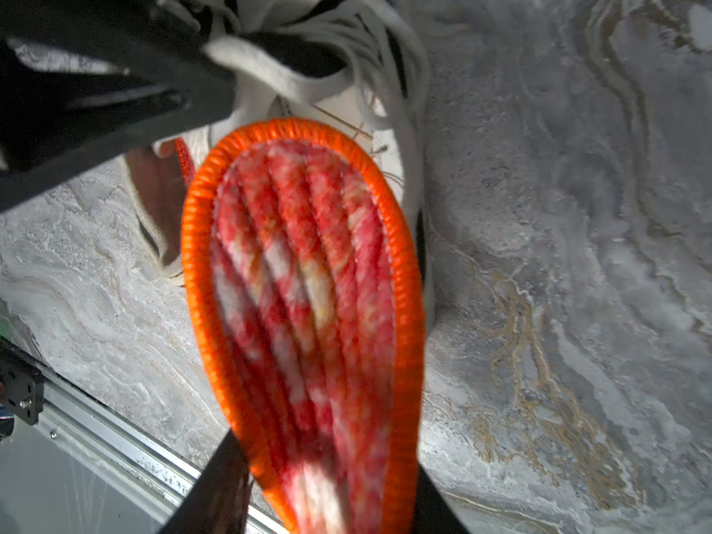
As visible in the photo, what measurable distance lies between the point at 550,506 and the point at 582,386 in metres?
0.083

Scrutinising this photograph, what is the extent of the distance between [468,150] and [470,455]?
193mm

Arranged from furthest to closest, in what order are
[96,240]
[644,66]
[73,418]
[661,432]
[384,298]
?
[73,418], [96,240], [661,432], [644,66], [384,298]

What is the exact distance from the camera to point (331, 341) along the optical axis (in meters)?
0.079

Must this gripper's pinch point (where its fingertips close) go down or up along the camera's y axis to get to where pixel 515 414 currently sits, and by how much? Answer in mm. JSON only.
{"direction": "down", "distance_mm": 41}

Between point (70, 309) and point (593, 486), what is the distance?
1.568 ft

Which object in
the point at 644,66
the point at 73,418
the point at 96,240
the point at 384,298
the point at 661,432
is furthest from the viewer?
the point at 73,418

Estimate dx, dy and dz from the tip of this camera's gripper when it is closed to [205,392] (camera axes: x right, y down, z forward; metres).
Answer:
(-0.130, 0.061, 0.171)

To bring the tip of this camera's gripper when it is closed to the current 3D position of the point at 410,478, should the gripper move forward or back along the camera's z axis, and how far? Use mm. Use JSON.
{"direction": "back", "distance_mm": 28}

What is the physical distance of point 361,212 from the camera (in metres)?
0.082

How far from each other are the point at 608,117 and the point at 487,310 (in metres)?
0.116

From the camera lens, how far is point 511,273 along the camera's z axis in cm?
20.1

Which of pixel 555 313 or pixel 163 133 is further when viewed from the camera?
pixel 555 313

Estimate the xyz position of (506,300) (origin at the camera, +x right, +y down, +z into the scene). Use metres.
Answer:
(0.092, 0.019, 0.204)

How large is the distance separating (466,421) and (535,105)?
7.53 inches

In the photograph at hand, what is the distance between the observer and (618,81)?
176mm

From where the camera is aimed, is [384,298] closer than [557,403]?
Yes

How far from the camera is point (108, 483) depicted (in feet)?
1.050

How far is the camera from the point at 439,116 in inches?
7.59

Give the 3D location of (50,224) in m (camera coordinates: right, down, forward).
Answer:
(-0.328, -0.042, 0.276)

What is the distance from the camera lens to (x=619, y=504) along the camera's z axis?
0.213m

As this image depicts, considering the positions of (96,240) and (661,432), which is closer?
(661,432)

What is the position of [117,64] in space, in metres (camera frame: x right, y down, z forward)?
(-0.060, -0.047, 0.066)

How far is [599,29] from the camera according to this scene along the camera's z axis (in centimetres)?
17.4

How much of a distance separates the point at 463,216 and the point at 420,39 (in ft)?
0.342

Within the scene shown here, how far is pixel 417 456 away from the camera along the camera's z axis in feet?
0.220

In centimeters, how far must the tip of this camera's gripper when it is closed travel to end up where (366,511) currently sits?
3.2
